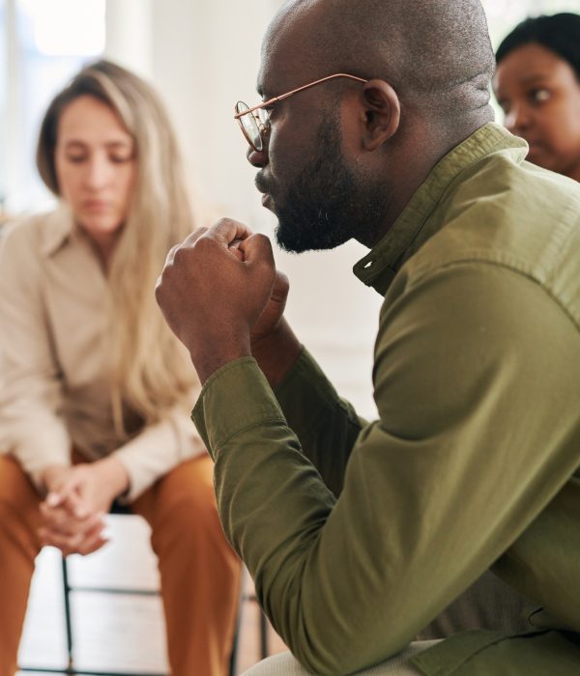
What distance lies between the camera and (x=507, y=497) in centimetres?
74

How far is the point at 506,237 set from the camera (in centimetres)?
76

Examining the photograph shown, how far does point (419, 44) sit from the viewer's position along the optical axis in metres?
0.94

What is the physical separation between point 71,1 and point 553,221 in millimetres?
3394

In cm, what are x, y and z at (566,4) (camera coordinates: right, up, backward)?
(89, 107, -302)

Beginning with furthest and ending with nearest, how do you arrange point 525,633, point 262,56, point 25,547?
point 25,547 > point 262,56 > point 525,633

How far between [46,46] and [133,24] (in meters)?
0.74

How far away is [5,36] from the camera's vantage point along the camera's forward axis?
3.81 m

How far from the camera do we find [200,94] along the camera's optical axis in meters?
3.15

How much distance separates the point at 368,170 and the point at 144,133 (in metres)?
1.16

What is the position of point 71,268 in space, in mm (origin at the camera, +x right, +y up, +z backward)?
(-478, 151, -2053)

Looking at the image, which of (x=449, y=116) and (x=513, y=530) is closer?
(x=513, y=530)

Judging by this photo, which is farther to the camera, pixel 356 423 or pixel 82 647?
pixel 82 647

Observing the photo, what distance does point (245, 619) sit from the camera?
2.34 meters

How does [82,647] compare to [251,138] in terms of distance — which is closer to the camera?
[251,138]

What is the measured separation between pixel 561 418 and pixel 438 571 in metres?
0.15

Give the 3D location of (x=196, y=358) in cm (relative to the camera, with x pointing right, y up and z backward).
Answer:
(-9, -2, -94)

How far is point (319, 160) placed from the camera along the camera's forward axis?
974 millimetres

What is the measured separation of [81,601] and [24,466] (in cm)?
70

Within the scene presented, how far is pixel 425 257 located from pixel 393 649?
34 cm

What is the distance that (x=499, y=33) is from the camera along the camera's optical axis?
3047 mm

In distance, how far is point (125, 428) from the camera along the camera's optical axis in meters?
2.02

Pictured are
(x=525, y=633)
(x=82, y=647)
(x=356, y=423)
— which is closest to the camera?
(x=525, y=633)
